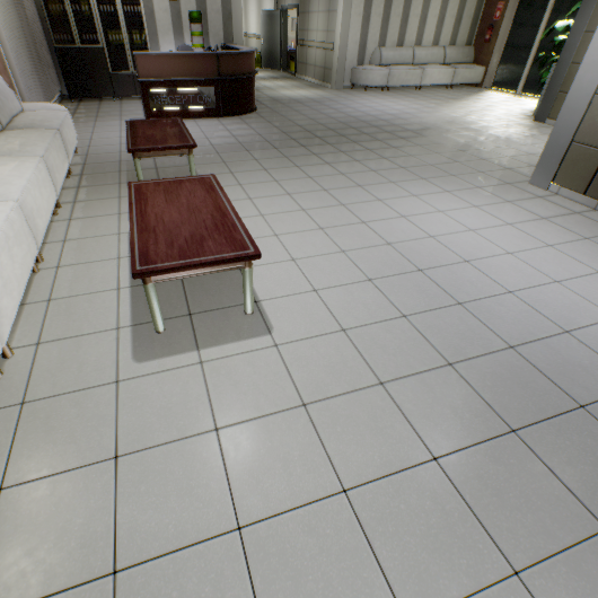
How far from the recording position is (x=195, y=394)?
205 cm

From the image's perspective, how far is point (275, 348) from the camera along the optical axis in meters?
2.39

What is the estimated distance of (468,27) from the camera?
12378 millimetres

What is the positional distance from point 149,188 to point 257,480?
2.57 metres

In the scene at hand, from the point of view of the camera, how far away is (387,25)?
37.3ft

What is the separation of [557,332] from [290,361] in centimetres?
193

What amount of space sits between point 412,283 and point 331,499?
6.37 feet

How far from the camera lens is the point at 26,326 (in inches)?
94.9

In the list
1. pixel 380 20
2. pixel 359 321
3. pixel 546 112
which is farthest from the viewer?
pixel 380 20

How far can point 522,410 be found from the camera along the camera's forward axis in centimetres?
211

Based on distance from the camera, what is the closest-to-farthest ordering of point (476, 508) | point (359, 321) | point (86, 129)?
point (476, 508) < point (359, 321) < point (86, 129)

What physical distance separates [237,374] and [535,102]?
12534 millimetres

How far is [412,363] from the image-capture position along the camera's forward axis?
2.35 meters

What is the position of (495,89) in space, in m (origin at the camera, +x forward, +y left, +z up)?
(12.29, -6.34, 6.78)

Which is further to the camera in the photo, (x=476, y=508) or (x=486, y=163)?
(x=486, y=163)

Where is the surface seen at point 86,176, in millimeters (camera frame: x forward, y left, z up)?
(4801, 2928, 1673)

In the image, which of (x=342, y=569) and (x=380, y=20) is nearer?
(x=342, y=569)

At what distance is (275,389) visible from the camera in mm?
2113

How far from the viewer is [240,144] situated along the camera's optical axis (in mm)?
6297

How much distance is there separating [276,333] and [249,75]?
749cm

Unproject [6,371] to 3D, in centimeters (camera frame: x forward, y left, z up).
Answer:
(209, 180, -45)

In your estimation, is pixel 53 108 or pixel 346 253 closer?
pixel 346 253

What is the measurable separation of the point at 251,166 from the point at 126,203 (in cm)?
199
